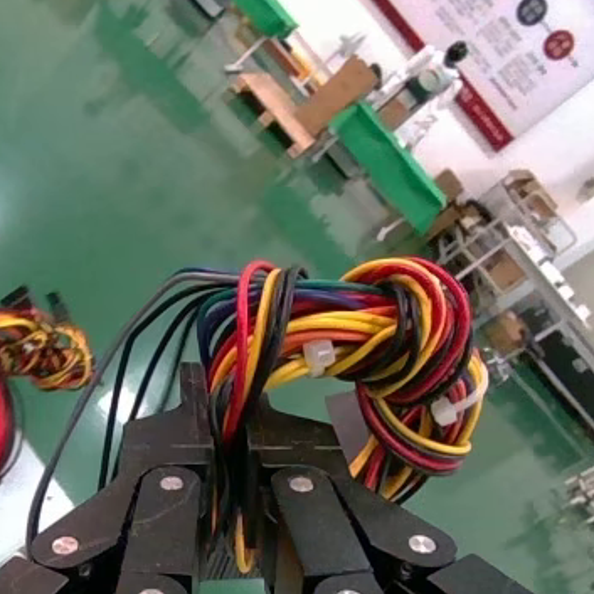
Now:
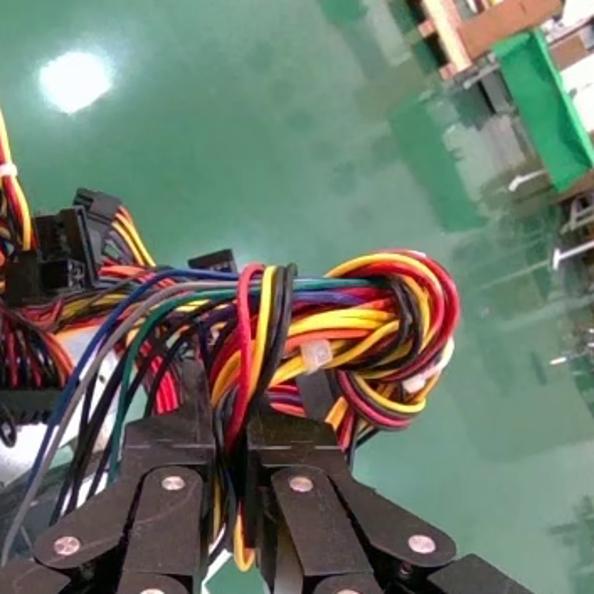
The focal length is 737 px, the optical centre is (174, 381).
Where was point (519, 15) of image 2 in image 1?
[342, 92]
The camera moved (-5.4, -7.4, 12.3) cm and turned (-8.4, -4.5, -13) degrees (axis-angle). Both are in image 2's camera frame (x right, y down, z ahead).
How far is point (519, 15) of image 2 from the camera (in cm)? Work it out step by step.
Match in image 1: (342, 92)
Lens distortion: small
With the camera's turn undone = (342, 92) rotated by (8.4, 4.5, 13) degrees = (498, 8)
Shift in x = 498 - 519 = -21 px
Pixels from centre = 498 - 174 = 324 px
Depth = (focal length × move right - pixels from centre × move ahead) / shift = (737 × (-5.4) - 324 × 12.3) / (-21) = (-3979.8 - 3985.2) / (-21) = -7965 / (-21) = 379.3 cm
